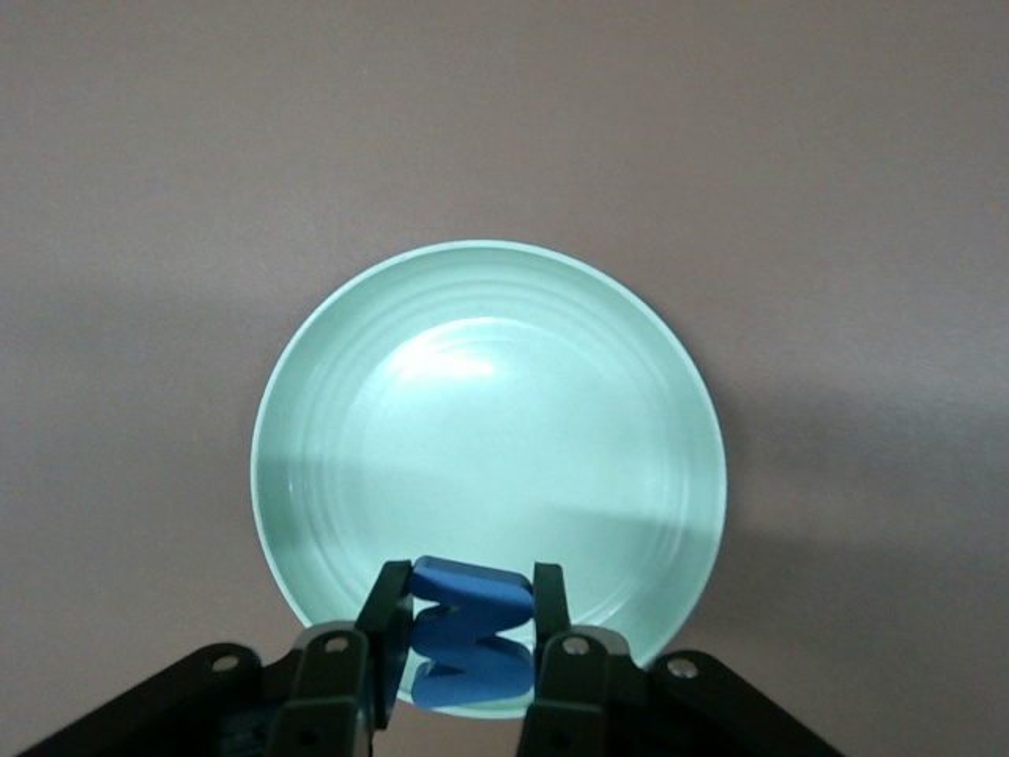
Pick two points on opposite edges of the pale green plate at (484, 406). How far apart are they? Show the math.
True span ≈ 19.4 cm
Edges: (259, 415), (724, 470)
Apparent span = √((724 - 259)² + (470 - 415)²) = 468 px
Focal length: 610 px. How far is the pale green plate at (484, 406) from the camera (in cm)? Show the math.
Depth = focal length · true span / apparent span = 610 · 19.4 / 468 = 25.3 cm
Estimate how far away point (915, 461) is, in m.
0.255
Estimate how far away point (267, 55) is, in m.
0.282
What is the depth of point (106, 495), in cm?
30.2
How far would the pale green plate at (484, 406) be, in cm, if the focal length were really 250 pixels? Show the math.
Depth = focal length · true span / apparent span = 250 · 19.4 / 468 = 10.4 cm
